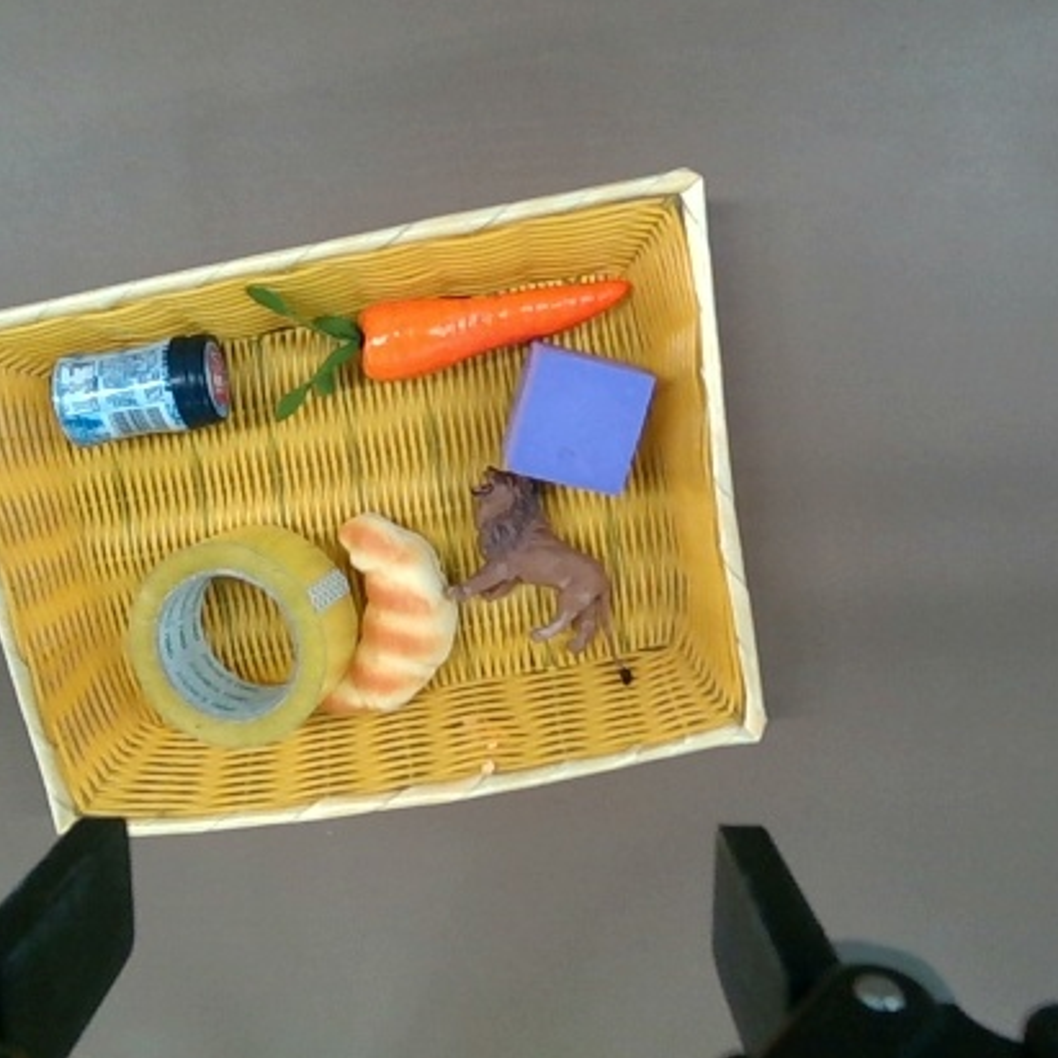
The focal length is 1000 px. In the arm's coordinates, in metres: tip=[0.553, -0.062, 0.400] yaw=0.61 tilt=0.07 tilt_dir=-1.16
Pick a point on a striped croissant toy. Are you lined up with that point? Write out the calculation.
Striped croissant toy: pixel (408, 624)
Where the gripper would land: (480, 463)
Gap right in the picture ≈ -0.040 m
Gap up in the picture ≈ -0.081 m
Picture right, in the arm's axes = (cos(yaw), sin(yaw)) = (cos(0.61), sin(0.61)) = (0.820, 0.573)
Picture up, in the arm's axes = (-sin(yaw), cos(yaw)) = (-0.573, 0.820)
Move = gap right * picture right + gap up * picture up = -0.040 * (0.820, 0.573) + (-0.081) * (-0.573, 0.820) = (0.014, -0.089) m
New position = tip + move = (0.553, -0.062) + (0.014, -0.089) = (0.567, -0.151) m
Length of the move = sqrt(0.014^2 + (-0.089)^2) = 0.090 m
Lined up (within 0.02 m)? 0.090 >= 0.02, so no
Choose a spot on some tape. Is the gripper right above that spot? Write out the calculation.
Tape: pixel (191, 688)
Where the gripper would land: (480, 463)
Gap right in the picture ≈ -0.156 m
Gap up in the picture ≈ -0.113 m
Picture right, in the arm's axes = (cos(yaw), sin(yaw)) = (cos(0.61), sin(0.61)) = (0.820, 0.573)
Picture up, in the arm's axes = (-sin(yaw), cos(yaw)) = (-0.573, 0.820)
Move = gap right * picture right + gap up * picture up = -0.156 * (0.820, 0.573) + (-0.113) * (-0.573, 0.820) = (-0.063, -0.182) m
New position = tip + move = (0.553, -0.062) + (-0.063, -0.182) = (0.490, -0.244) m
Length of the move = sqrt((-0.063)^2 + (-0.182)^2) = 0.193 m
Lined up (within 0.02 m)? 0.193 >= 0.02, so no
